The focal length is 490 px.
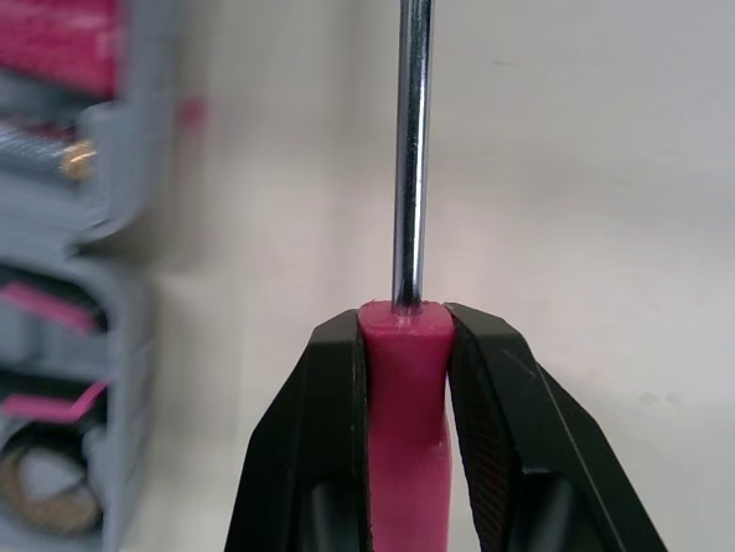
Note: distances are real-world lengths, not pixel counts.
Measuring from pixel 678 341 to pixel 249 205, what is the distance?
131 mm

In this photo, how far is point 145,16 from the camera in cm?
11.0

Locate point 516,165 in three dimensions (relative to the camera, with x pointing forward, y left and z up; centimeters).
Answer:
(12.9, -3.9, 2.9)

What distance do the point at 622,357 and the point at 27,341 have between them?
0.18m

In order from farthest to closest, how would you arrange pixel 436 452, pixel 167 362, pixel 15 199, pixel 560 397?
pixel 167 362 → pixel 15 199 → pixel 436 452 → pixel 560 397

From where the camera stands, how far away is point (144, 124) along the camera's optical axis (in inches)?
4.70

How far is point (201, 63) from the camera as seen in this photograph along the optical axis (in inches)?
5.02

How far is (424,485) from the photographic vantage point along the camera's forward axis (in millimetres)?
93

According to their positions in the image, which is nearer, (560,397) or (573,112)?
(560,397)

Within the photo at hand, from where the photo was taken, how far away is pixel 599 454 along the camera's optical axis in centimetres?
6.2

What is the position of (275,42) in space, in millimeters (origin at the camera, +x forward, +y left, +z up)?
(124, 23, 60)

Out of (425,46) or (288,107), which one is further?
(288,107)

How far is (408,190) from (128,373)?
0.346ft

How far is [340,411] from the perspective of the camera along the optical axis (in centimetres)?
6.7

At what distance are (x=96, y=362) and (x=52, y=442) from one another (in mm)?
35

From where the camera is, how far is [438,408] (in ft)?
0.30

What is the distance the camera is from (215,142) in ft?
0.44

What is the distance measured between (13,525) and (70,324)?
9.6cm

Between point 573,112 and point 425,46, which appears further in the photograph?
point 573,112

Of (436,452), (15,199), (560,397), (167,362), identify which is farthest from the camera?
(167,362)

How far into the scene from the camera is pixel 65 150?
11.9 cm

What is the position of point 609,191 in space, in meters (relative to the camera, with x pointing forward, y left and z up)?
(0.130, -0.064, 0.022)
